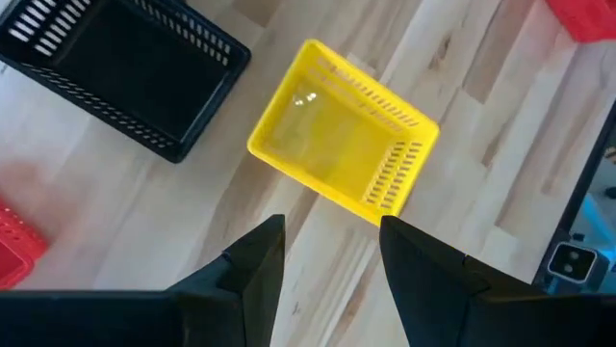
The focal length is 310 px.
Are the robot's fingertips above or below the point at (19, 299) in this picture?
above

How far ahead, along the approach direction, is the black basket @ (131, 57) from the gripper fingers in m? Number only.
0.207

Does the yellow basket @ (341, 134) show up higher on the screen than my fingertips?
yes

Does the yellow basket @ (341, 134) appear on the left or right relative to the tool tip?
right

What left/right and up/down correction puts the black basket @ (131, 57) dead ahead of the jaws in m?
left: 0.175 / up: 0.061

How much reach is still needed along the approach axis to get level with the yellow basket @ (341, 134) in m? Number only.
0.236

